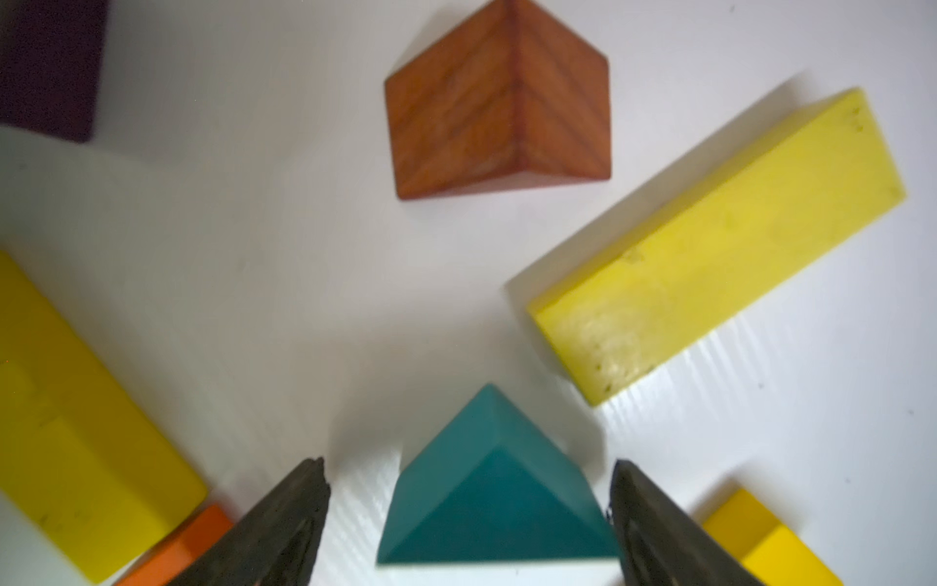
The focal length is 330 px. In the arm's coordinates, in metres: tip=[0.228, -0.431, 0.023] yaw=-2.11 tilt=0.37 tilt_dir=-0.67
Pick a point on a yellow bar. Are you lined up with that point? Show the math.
Yellow bar: at (721, 242)
Going straight down, the gripper lands at: (468, 477)
Error right in the picture ≈ 0.061 m
Error up in the picture ≈ 0.062 m
Picture right, in the arm's axes = (cos(yaw), sin(yaw)) = (cos(-2.11), sin(-2.11)) = (-0.513, -0.858)
Picture up, in the arm's axes = (-sin(yaw), cos(yaw)) = (0.858, -0.513)
Move = error right * picture right + error up * picture up = 0.061 * (-0.513, -0.858) + 0.062 * (0.858, -0.513) = (0.022, -0.084) m
Goal = tip + move = (0.228, -0.431) + (0.022, -0.084) = (0.250, -0.515) m
Distance to move = sqrt(0.022^2 + (-0.084)^2) = 0.087 m
Lined up (within 0.02 m)? 0.087 >= 0.02, so no
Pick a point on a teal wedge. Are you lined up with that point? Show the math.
Teal wedge: at (496, 501)
Going straight down, the gripper lands at: (468, 477)
Error right in the picture ≈ 0.005 m
Error up in the picture ≈ 0.010 m, ignoring height (the point only appears below the landing spot because of the viewpoint)
Picture right, in the arm's axes = (cos(yaw), sin(yaw)) = (cos(-2.11), sin(-2.11)) = (-0.513, -0.858)
Picture up, in the arm's axes = (-sin(yaw), cos(yaw)) = (0.858, -0.513)
Move = error right * picture right + error up * picture up = 0.005 * (-0.513, -0.858) + 0.010 * (0.858, -0.513) = (0.006, -0.009) m
Goal = tip + move = (0.228, -0.431) + (0.006, -0.009) = (0.234, -0.440) m
Distance to move = sqrt(0.006^2 + (-0.009)^2) = 0.011 m
Lined up (within 0.02 m)? 0.011 < 0.02, so yes
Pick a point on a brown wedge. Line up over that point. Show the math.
Brown wedge: at (496, 101)
Going straight down, the gripper lands at: (468, 477)
Error right in the picture ≈ 0.005 m
Error up in the picture ≈ 0.088 m
Picture right, in the arm's axes = (cos(yaw), sin(yaw)) = (cos(-2.11), sin(-2.11)) = (-0.513, -0.858)
Picture up, in the arm's axes = (-sin(yaw), cos(yaw)) = (0.858, -0.513)
Move = error right * picture right + error up * picture up = 0.005 * (-0.513, -0.858) + 0.088 * (0.858, -0.513) = (0.073, -0.049) m
Goal = tip + move = (0.228, -0.431) + (0.073, -0.049) = (0.301, -0.480) m
Distance to move = sqrt(0.073^2 + (-0.049)^2) = 0.088 m
Lined up to begin with (within 0.02 m)? 0.088 >= 0.02, so no
